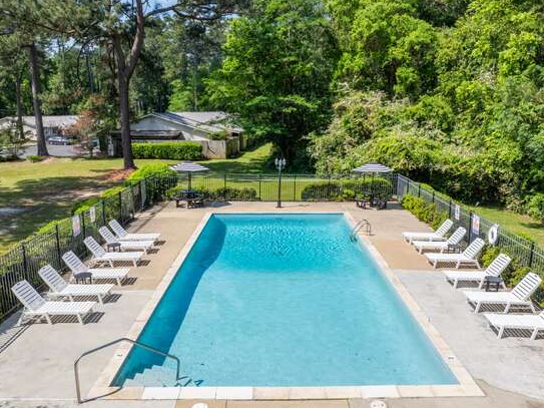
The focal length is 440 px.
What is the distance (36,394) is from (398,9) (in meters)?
31.0

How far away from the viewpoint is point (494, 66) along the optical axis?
87.1ft

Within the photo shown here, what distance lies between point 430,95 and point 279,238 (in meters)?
19.4

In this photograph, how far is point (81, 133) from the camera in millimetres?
43319

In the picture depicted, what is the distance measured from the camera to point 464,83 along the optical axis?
27.1 m

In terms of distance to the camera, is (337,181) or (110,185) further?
(110,185)

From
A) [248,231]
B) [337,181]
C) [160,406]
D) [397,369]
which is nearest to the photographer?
[160,406]

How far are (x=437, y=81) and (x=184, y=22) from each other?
18.8m

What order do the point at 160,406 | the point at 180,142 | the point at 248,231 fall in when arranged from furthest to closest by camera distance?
the point at 180,142
the point at 248,231
the point at 160,406

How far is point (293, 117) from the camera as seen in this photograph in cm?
3475

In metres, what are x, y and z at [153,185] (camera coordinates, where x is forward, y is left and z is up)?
(22.65, 6.05, 0.92)

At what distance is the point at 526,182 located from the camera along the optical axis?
2276 centimetres

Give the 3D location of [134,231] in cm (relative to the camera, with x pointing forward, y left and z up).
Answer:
(1750, 542, -107)

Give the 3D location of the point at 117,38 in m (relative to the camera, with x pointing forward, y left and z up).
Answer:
(31.60, 11.01, 11.80)

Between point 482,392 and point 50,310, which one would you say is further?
point 50,310

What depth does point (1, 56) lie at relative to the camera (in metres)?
40.5

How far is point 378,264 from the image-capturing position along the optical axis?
14.0m

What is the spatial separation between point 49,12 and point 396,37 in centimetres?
2222

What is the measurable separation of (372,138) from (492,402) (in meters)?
22.2

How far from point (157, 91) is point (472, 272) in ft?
237

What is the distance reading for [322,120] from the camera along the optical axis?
33151mm

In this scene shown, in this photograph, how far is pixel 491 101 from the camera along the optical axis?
2580cm

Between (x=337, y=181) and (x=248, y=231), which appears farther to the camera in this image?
(x=337, y=181)
